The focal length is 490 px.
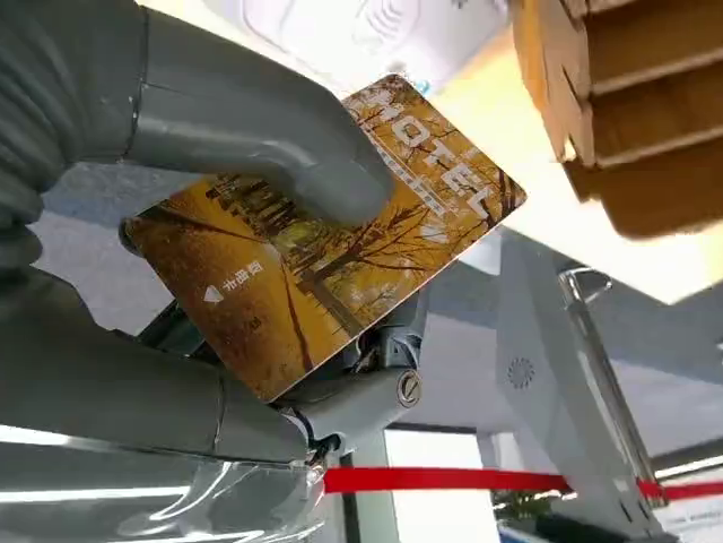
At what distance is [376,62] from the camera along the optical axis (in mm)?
228

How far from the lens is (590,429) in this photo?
46.55 inches

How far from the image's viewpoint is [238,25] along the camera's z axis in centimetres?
21.4

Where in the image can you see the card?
[328,249]

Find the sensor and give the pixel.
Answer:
[372,28]

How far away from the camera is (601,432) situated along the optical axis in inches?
46.94
